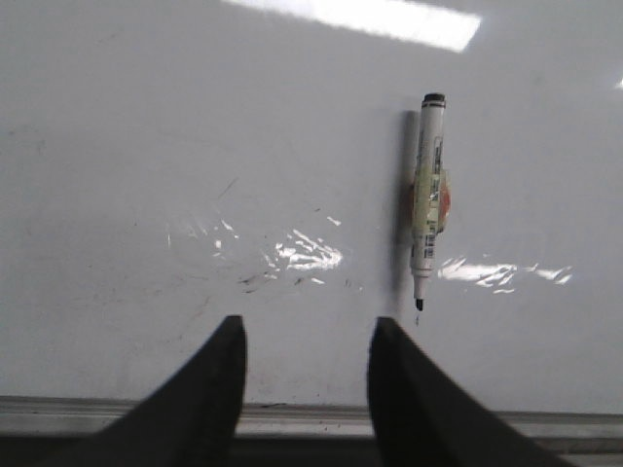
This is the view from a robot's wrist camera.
From the hand's current position, the marker is to the right.
The depth of the marker is 11.7 inches.
